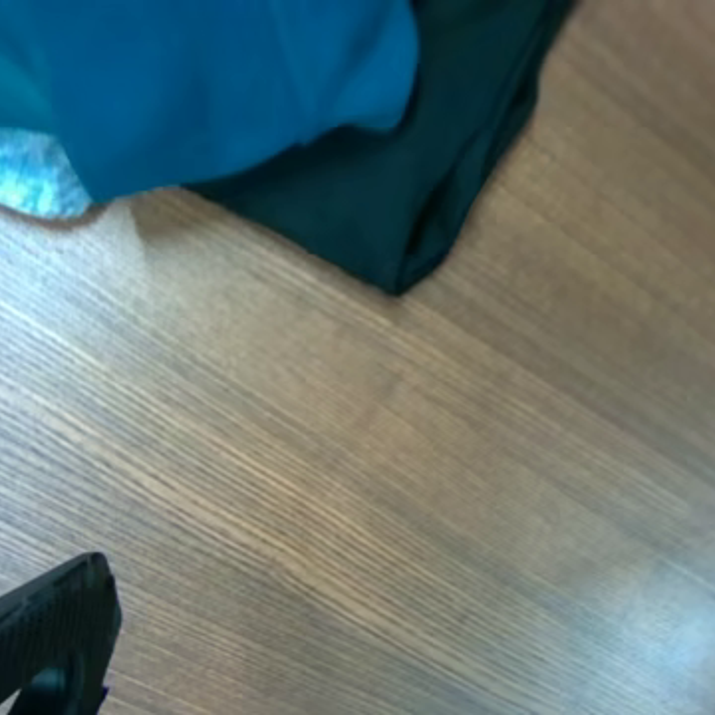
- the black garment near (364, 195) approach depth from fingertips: 0.174 metres
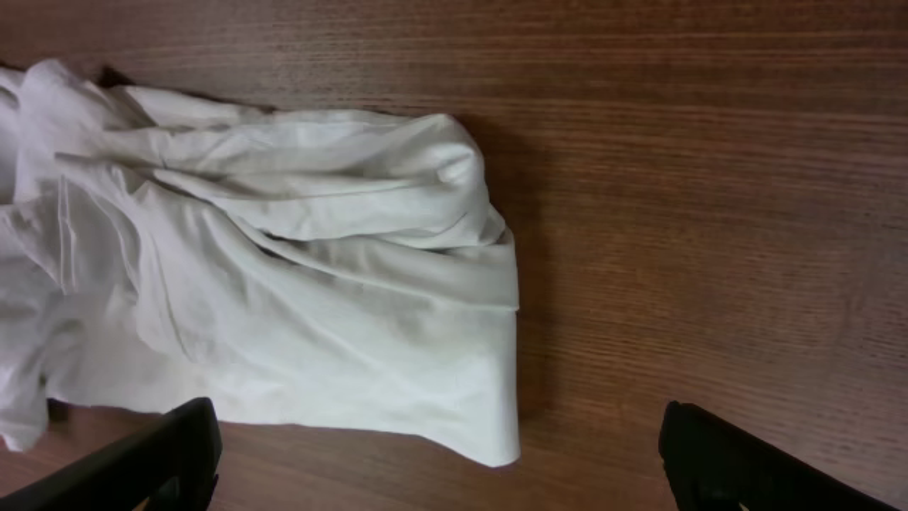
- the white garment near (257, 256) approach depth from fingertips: 0.141 metres
